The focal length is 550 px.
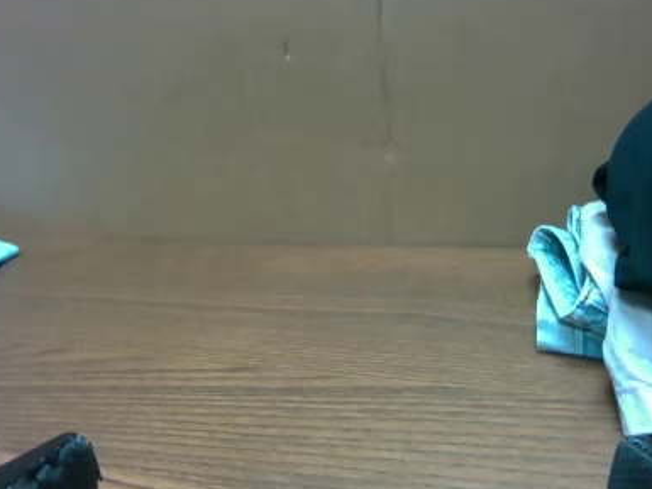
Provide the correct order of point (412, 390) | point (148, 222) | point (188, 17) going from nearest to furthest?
1. point (412, 390)
2. point (188, 17)
3. point (148, 222)

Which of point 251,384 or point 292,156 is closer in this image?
point 251,384

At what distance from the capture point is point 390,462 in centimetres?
33.8

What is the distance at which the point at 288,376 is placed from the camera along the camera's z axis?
43.2 centimetres

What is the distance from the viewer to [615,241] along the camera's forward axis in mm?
394

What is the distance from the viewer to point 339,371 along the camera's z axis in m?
0.432

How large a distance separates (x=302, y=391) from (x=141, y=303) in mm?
242

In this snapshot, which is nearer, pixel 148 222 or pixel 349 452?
pixel 349 452

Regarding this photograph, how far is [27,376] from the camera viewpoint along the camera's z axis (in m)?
0.469

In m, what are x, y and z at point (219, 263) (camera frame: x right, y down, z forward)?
(-0.124, 0.022, 0.653)

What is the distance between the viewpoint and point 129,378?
1.486 ft

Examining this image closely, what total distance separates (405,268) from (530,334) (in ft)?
0.561

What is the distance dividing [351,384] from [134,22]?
457 millimetres

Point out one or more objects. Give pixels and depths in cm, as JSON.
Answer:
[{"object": "brown wall", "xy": [326, 80], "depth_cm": 58.1}]

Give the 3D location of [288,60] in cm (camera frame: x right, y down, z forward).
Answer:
(-3.8, -19.2, 58.2)

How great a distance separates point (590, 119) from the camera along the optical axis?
20.81 inches

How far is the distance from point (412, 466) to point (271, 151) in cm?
40.6

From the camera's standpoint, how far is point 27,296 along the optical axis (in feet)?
2.017
